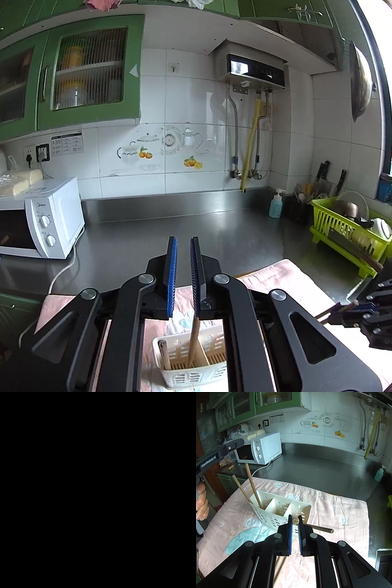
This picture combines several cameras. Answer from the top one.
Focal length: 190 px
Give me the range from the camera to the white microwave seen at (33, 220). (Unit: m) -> Estimated at 0.437 m.
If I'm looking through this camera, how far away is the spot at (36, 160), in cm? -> Somewhere near 67.4 cm.
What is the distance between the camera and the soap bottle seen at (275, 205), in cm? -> Approximately 97.4 cm.
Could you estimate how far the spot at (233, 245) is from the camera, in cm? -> 71.8 cm.
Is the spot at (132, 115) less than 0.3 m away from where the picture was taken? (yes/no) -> No.
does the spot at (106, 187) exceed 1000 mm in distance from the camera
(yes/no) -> No.
